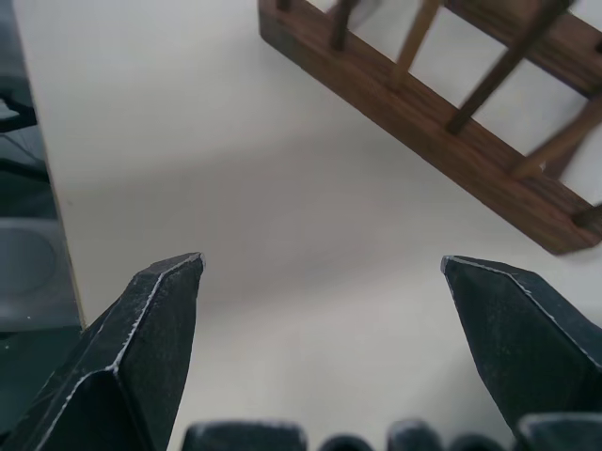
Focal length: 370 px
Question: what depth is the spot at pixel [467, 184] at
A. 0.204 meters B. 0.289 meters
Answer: A.

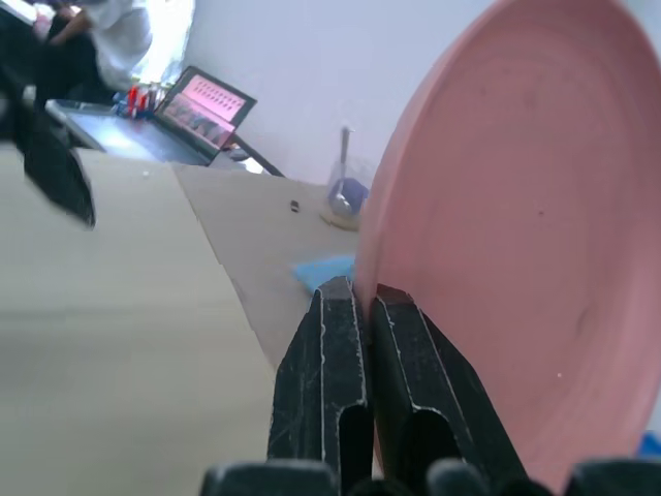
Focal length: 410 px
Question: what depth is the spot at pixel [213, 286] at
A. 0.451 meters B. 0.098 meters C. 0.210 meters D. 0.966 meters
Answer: A.

